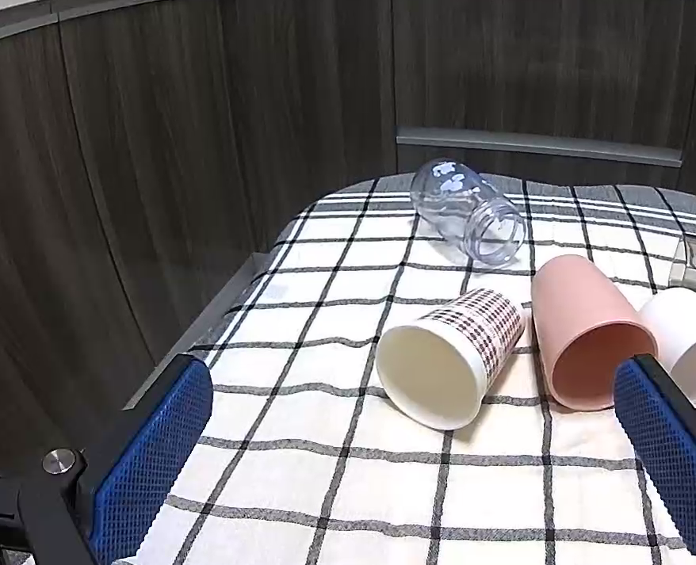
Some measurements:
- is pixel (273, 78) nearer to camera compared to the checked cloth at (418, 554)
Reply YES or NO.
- NO
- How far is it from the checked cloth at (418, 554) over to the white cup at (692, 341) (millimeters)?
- My estimate is 198 millimeters.
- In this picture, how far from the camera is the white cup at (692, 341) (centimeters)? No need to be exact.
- About 24 centimeters.
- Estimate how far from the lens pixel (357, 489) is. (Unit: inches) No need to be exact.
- Its depth is about 10 inches.
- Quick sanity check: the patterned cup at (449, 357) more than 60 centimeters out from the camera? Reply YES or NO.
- NO
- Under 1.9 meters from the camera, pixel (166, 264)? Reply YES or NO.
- YES
